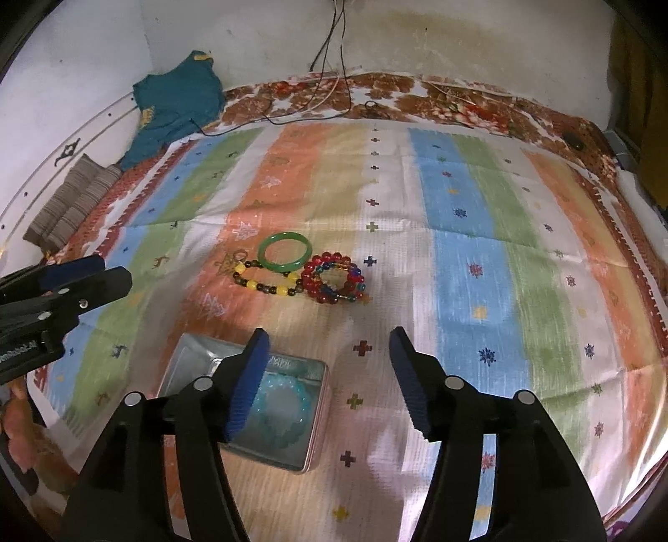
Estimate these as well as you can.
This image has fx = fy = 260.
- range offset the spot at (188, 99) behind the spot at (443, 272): 15.6 inches.
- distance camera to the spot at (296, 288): 12.0 inches.
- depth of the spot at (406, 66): 27.0 inches.
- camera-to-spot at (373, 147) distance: 19.5 inches.
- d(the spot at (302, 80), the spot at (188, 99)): 17.5 inches.
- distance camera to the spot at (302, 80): 30.4 inches.
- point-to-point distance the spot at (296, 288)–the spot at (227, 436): 9.8 inches.
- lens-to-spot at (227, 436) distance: 2.3 inches.
